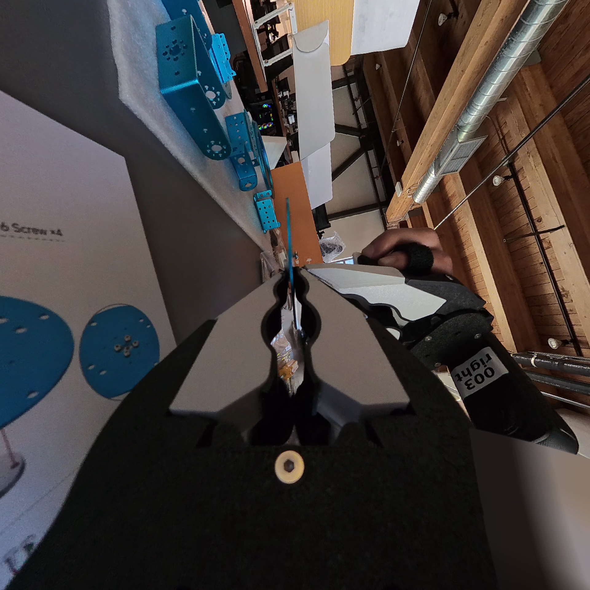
deeper object, the surface at [496, 96] vs the thin blue round metal disc near [288, 223]:
the surface at [496, 96]
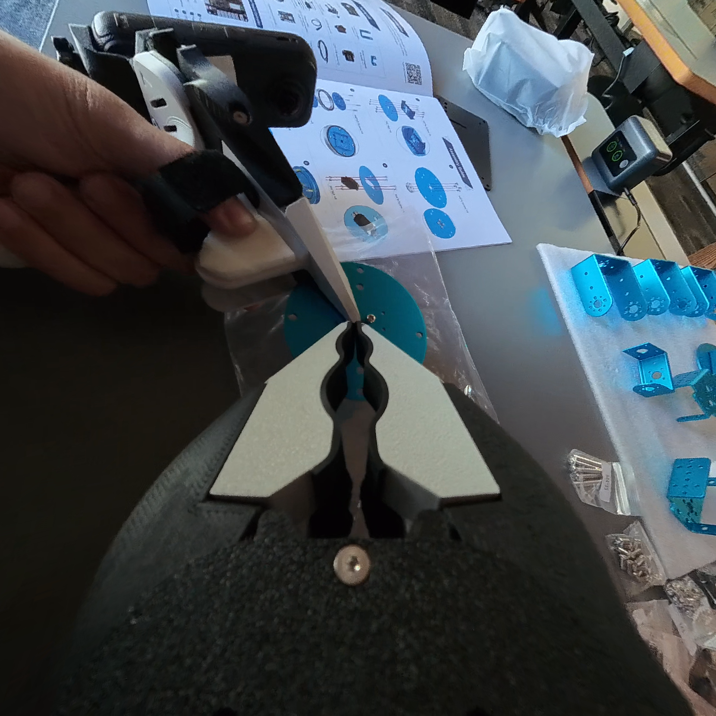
deeper object, the surface at [599, 11] vs the open instruction booklet near [407, 163]:
the surface at [599, 11]
